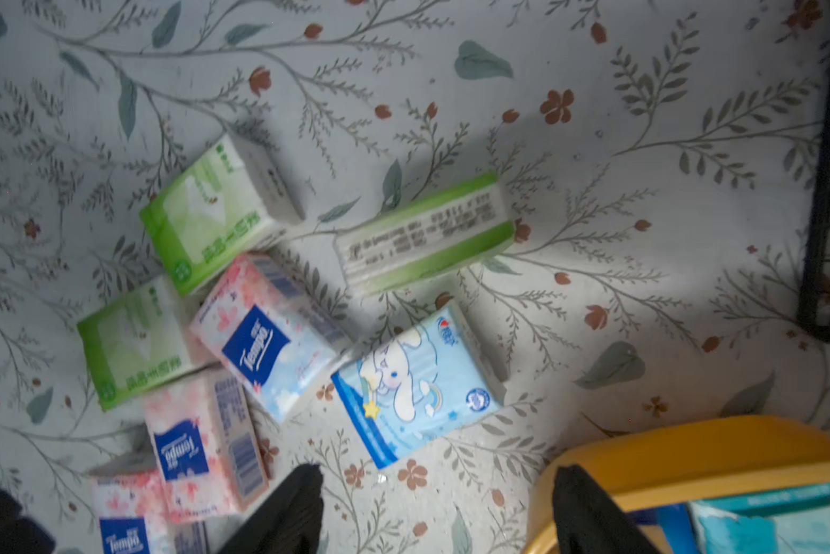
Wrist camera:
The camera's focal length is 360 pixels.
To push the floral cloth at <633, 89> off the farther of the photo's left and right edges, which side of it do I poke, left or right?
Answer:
right
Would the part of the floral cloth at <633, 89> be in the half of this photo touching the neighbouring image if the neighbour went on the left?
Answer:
no
